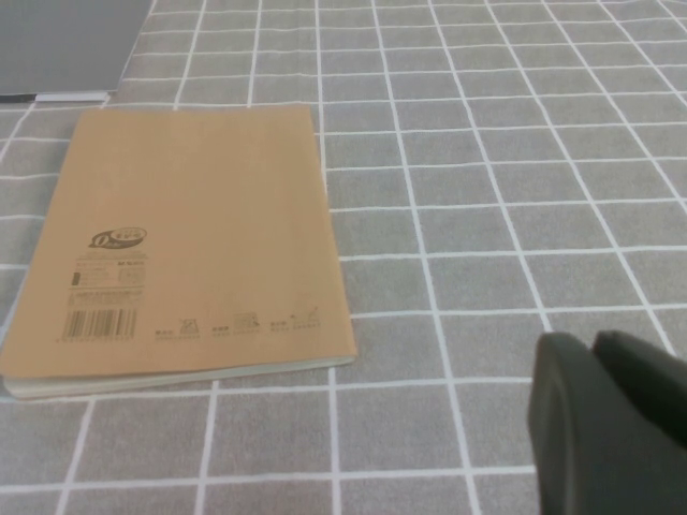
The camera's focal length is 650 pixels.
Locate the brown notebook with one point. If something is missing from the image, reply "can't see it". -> (192, 236)
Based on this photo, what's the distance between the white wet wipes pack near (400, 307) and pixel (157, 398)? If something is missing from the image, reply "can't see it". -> can't see it
